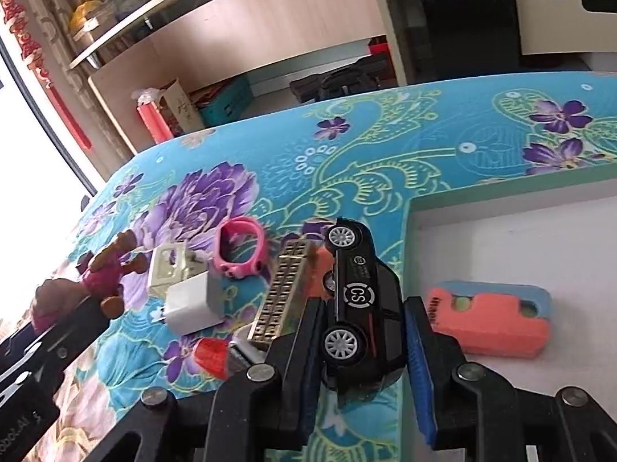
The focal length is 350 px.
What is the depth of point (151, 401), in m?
0.061
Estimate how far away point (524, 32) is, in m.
1.039
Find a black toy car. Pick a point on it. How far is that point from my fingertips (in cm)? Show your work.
Where the fingertips would meet: at (363, 313), depth ~ 12.9 cm
Black toy car: at (363, 341), depth ~ 10.3 cm
Ahead = object depth - fingertip depth = 10.3 - 12.9 = -2.6 cm
Right of the fingertips ~ 0.0 cm
Down from the fingertips ~ 0.2 cm
Straight-line distance = sqrt(ahead**2 + right**2 + down**2) = sqrt((-2.6)**2 + 0.0**2 + 0.2**2) = 2.6 cm
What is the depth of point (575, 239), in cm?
20.5
